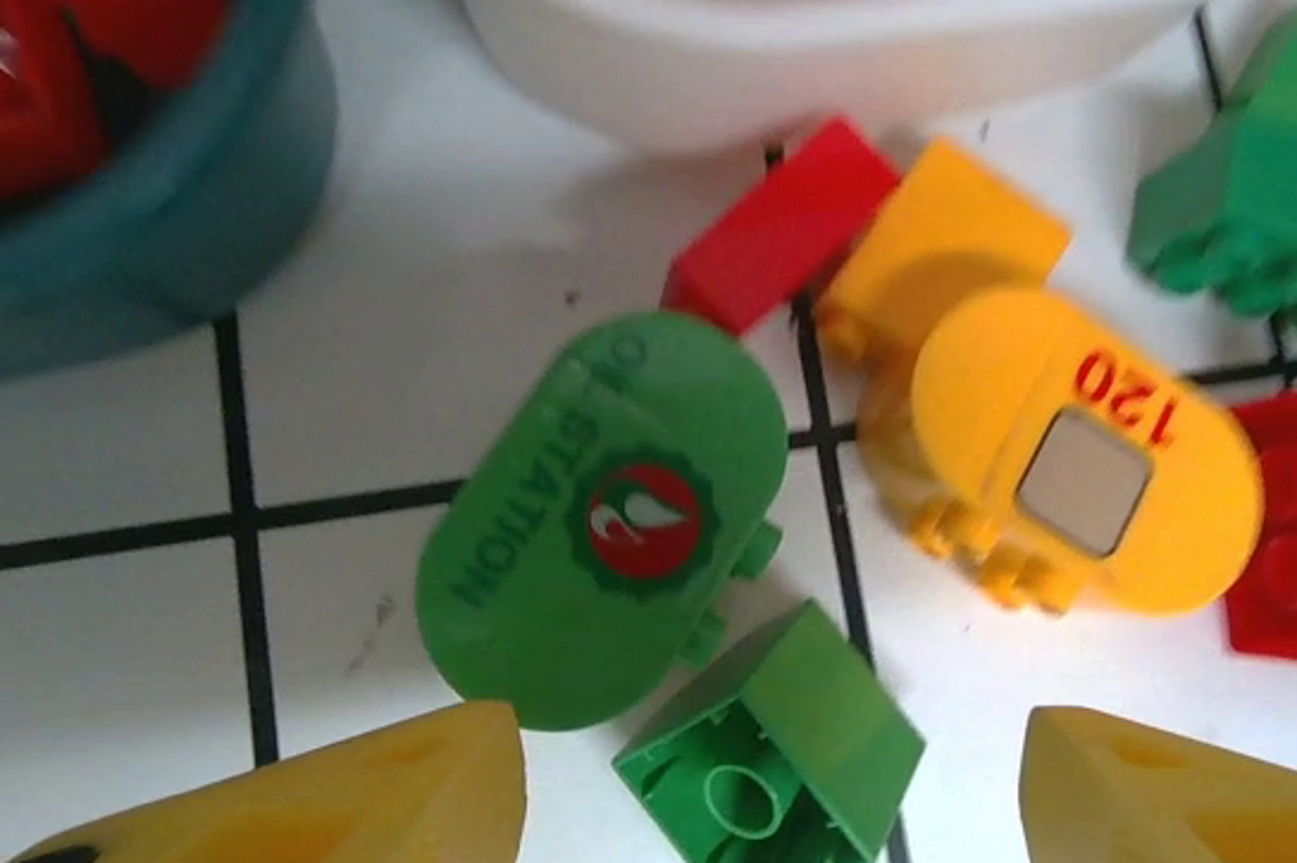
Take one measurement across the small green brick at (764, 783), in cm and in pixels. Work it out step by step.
True size: about 4.1 cm
Opposite edges: (677, 850), (886, 691)
Apparent size = sqrt((886 - 677)^2 + (850 - 691)^2) = 263 px
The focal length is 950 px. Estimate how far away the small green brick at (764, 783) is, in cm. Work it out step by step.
Depth = focal length * true size / apparent size = 950 * 4.1 / 263 = 14.8 cm
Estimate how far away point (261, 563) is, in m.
0.153
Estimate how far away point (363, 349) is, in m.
0.162
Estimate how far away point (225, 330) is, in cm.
15.8
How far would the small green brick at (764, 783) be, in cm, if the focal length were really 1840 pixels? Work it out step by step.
Depth = focal length * true size / apparent size = 1840 * 4.1 / 263 = 28.7 cm
